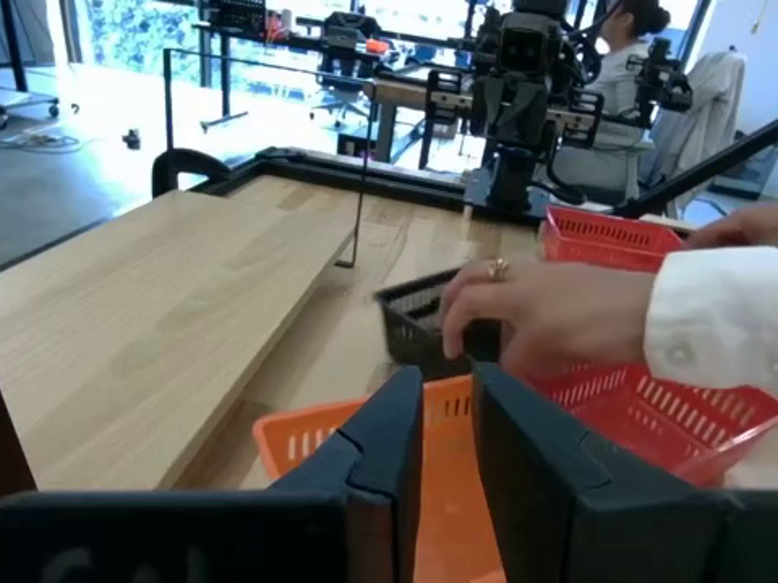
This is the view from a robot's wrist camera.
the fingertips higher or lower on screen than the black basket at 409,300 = lower
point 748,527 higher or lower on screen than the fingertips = lower
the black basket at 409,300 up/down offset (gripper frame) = down by 0.093 m
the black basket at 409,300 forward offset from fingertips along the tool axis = 0.303 m
